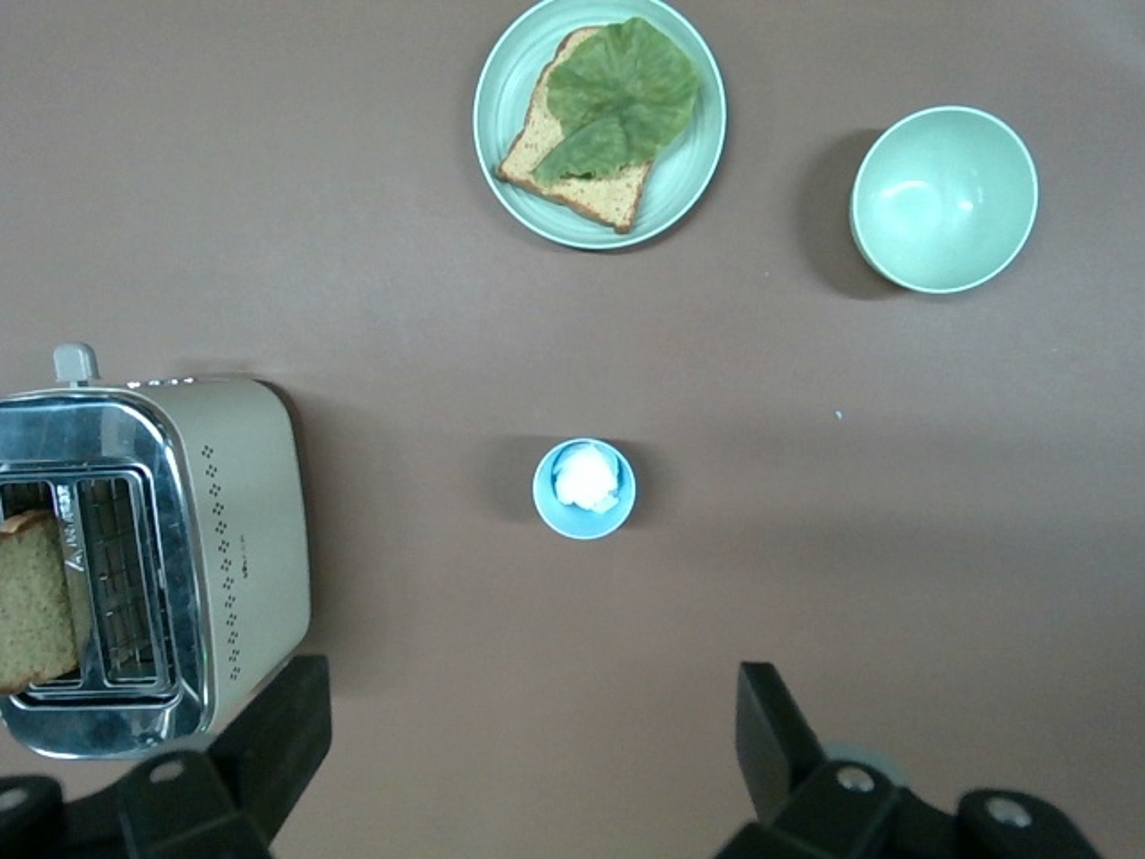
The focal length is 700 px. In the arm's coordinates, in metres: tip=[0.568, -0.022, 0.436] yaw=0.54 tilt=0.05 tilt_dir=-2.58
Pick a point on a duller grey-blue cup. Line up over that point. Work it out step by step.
Duller grey-blue cup: at (584, 491)
Going straight down, the gripper lands at: (589, 469)
Gap right in the image ≈ -0.005 m
Gap up in the image ≈ -0.018 m
Image right, in the arm's axes = (cos(yaw), sin(yaw)) = (cos(0.54), sin(0.54)) = (0.858, 0.514)
Image up, in the arm's axes = (-sin(yaw), cos(yaw)) = (-0.514, 0.858)
Move = gap right × image right + gap up × image up = -0.005 × (0.858, 0.514) + (-0.018) × (-0.514, 0.858) = (0.005, -0.018) m
New position = tip + move = (0.568, -0.022) + (0.005, -0.018) = (0.573, -0.040) m
Length of the move = √(0.005² + (-0.018)²) = 0.019 m
Lined up before moving (within 0.02 m)? 0.019 < 0.02, so yes
